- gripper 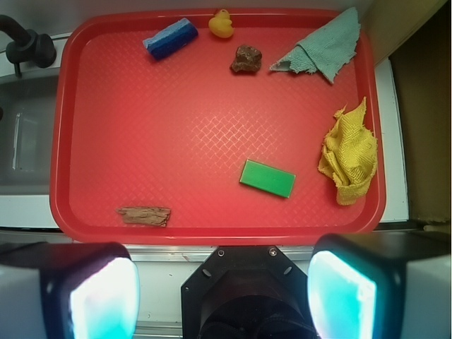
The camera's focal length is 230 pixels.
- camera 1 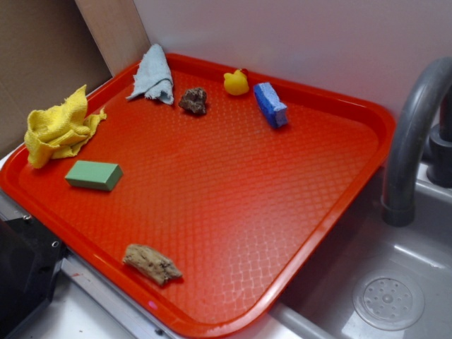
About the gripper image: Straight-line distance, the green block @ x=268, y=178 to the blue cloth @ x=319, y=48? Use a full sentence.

The distance of the green block @ x=268, y=178 from the blue cloth @ x=319, y=48 is about 17.9 centimeters.

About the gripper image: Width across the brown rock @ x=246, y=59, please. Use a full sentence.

Side to side, the width of the brown rock @ x=246, y=59 is about 3.5 centimeters.

